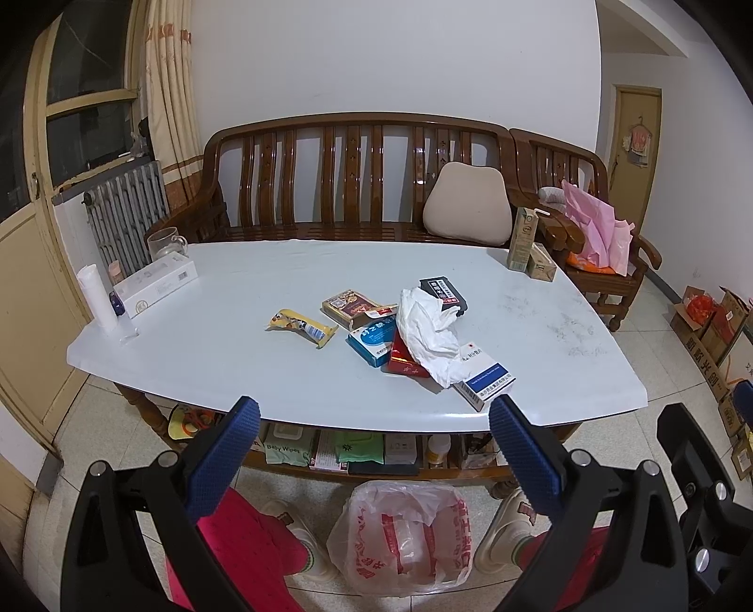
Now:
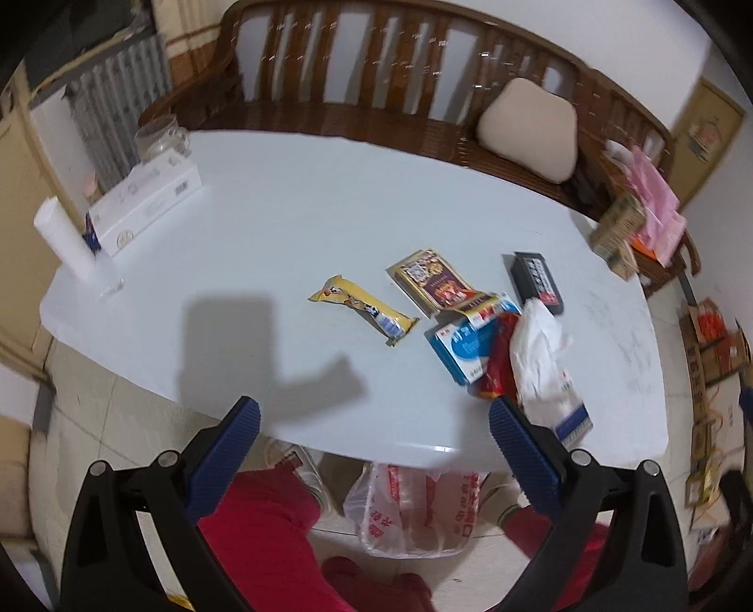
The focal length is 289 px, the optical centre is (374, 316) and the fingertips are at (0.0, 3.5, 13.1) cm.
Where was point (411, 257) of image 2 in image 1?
[335, 296]
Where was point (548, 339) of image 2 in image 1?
[423, 306]
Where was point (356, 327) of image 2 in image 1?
[295, 341]
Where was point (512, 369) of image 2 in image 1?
[399, 334]
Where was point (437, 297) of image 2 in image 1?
[351, 313]
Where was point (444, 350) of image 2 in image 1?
[356, 342]
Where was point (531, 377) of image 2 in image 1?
[412, 332]
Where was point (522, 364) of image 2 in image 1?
[402, 325]
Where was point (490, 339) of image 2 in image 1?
[393, 331]
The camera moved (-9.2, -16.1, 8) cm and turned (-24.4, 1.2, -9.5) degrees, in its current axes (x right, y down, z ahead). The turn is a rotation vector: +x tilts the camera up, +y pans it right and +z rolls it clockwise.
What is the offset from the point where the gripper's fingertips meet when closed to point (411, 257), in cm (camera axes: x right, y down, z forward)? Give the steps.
In image 1: (335, 296)
Lens distortion: small
With the camera's turn undone = (335, 296) rotated by (24.4, -1.2, 9.5) degrees = (339, 152)
Shift in y = 152 - 257 = -105 px
Pixels from centre = 152 - 316 = -164 px
Depth = (focal length · move down - pixels from centre · move ahead) / shift = (289 · (-16.1) - (-164) · 8) / (-105) = (-4652.9 - (-1312)) / (-105) = -3340.9 / (-105) = 31.8 cm
Right of the camera = (x - centre x) · depth / focal length = (411 - 374) · 31.8 / 289 = 4.1 cm
Down from the camera = (y - centre y) · depth / focal length = (257 - 316) · 31.8 / 289 = -6.5 cm
Offset = (right, down, depth) - fingertips = (4.1, -6.5, 31.8) - (0.0, 3.5, 13.1) = (4.1, -10.0, 18.7) cm
If I closed now, would that point be between the fingertips? no
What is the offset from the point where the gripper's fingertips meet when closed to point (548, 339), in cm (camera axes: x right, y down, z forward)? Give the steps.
In image 1: (423, 306)
Lens distortion: noticeable, but triangulation still works here
With the camera's turn undone = (423, 306) rotated by (24.4, -1.2, 9.5) degrees = (434, 183)
Shift in y = 183 - 339 = -156 px
Pixels from centre = 183 - 316 = -133 px
Depth = (focal length · move down - pixels from centre · move ahead) / shift = (289 · (-16.1) - (-133) · 8) / (-156) = (-4652.9 - (-1064)) / (-156) = -3588.9 / (-156) = 23.0 cm
Right of the camera ≈ 15.9 cm
Down from the camera ≈ 2.1 cm
Offset = (right, down, depth) - fingertips = (15.9, 2.1, 23.0) - (0.0, 3.5, 13.1) = (15.9, -1.4, 9.9) cm
If I closed now, would that point be between the fingertips? no
